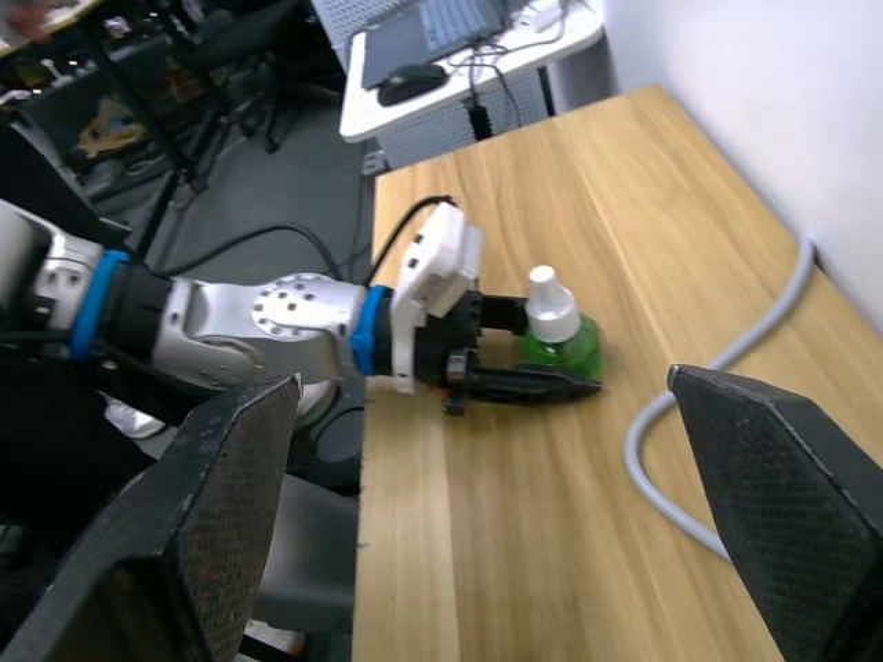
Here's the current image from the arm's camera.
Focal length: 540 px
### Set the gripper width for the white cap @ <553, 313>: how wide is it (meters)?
Approximately 0.026 meters.

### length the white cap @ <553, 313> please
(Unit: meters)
Approximately 0.044 meters.

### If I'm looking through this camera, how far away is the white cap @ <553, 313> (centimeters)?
Maybe 29.4 centimeters.

